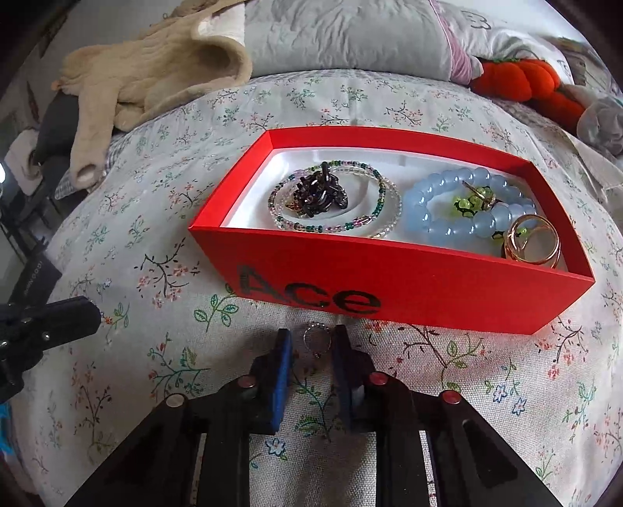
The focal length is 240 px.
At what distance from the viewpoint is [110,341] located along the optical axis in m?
0.122

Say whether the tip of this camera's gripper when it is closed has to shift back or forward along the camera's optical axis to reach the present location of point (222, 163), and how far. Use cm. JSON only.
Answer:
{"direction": "forward", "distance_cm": 10.2}

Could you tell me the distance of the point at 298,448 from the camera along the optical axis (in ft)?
0.279

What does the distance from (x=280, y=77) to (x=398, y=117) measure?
0.310 metres

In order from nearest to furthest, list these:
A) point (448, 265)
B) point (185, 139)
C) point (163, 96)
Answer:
point (448, 265)
point (185, 139)
point (163, 96)

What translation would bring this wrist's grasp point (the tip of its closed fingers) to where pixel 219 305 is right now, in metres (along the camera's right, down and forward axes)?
(-0.055, -0.019, 0.002)

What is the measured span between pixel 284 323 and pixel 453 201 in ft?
0.353

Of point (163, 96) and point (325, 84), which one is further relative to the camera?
point (163, 96)

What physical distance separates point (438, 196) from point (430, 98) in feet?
1.000

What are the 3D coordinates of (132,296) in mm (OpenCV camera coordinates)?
(-130, 15, 137)

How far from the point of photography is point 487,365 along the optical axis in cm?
8.6

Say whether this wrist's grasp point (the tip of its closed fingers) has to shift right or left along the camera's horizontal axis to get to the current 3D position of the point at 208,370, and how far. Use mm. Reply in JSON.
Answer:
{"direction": "left", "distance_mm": 56}

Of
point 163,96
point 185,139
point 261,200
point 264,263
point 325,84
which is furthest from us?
point 163,96

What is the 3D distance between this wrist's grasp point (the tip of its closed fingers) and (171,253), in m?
0.121

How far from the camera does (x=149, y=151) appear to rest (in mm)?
374

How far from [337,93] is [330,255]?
348 mm

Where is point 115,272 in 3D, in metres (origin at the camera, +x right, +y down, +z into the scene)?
(-0.164, -0.002, 0.150)

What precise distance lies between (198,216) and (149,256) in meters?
0.104

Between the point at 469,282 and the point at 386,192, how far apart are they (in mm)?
61

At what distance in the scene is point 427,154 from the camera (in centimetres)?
12.0

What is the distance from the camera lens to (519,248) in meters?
0.073

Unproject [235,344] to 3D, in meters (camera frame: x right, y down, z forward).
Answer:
(-0.041, 0.037, 0.119)

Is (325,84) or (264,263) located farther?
(325,84)

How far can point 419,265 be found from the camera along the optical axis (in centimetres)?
7.2

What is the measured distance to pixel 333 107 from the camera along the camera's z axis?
0.954 ft

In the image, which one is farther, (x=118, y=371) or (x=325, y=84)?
(x=325, y=84)

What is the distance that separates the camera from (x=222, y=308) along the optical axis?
5.14 inches
